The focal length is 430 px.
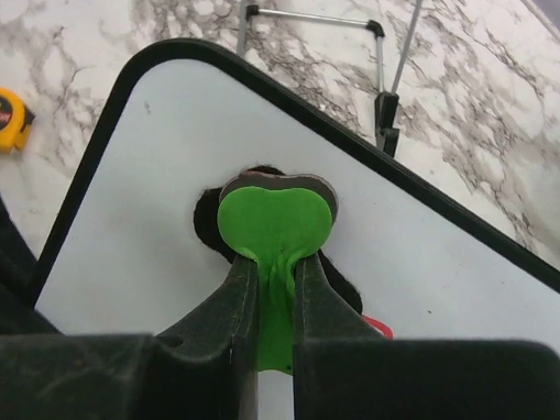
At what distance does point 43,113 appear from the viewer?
0.417 meters

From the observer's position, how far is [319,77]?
45.5 centimetres

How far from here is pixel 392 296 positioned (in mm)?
158

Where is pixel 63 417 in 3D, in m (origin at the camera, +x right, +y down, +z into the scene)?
(-0.017, 0.016, 0.035)

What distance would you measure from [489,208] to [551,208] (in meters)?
0.071

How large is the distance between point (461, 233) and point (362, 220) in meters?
0.034

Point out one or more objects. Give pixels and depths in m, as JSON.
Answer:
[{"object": "green eraser", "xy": [274, 217], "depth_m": 0.124}, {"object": "whiteboard", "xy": [144, 190], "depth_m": 0.147}]

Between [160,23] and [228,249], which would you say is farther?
[160,23]

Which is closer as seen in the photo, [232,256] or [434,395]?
[434,395]

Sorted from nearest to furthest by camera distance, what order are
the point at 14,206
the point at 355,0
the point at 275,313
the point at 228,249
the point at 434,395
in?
the point at 434,395, the point at 275,313, the point at 228,249, the point at 14,206, the point at 355,0

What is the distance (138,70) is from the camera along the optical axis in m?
0.128

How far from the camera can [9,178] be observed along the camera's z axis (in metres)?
0.396

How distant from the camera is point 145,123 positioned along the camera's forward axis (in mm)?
135

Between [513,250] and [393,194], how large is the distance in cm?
4.8

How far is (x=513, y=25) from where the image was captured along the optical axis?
0.500 metres

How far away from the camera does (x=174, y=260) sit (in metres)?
0.161

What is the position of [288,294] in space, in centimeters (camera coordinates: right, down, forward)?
(0.3, 2.4, 12.6)

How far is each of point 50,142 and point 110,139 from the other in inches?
12.47
